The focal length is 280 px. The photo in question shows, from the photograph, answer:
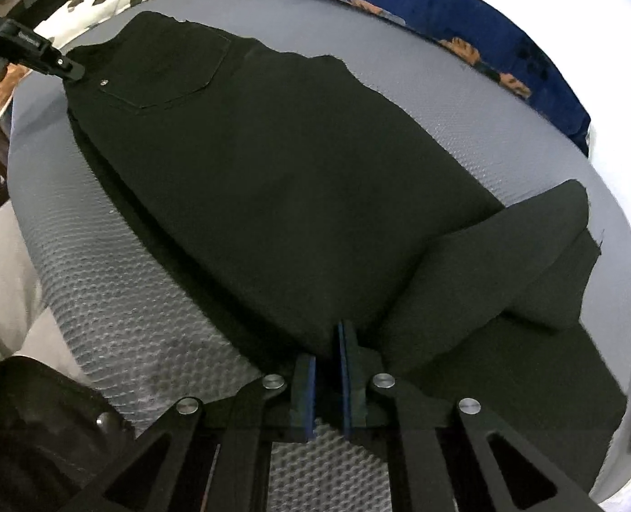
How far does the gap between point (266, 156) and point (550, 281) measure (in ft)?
0.717

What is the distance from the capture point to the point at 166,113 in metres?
0.177

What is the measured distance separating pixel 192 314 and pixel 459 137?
0.886ft

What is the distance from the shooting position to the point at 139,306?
0.133 m

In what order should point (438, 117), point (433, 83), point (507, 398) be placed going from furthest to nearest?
point (433, 83) > point (438, 117) > point (507, 398)

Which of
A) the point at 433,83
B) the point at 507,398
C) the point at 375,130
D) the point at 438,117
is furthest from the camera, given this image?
the point at 433,83

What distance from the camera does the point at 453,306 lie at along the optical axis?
131 millimetres

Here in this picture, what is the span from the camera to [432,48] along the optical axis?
0.322 meters

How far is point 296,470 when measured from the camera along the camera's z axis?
0.113 m

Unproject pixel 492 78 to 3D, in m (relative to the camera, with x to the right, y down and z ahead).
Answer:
(0.280, -0.288, 0.314)

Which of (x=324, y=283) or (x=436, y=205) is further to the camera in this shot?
(x=436, y=205)

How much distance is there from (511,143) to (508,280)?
0.711 feet

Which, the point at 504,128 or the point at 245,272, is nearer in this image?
the point at 245,272

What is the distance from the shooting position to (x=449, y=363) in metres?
0.132

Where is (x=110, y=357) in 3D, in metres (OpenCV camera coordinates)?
(-0.117, 0.057, 0.119)

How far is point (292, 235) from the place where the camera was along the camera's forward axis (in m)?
0.145

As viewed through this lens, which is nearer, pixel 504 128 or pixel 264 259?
pixel 264 259

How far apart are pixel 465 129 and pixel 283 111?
0.189 metres

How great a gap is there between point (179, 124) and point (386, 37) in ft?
1.093

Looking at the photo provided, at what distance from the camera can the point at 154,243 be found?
0.145 meters

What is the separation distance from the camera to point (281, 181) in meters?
0.158

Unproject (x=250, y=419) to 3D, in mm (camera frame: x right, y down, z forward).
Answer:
(-17, 43, 63)
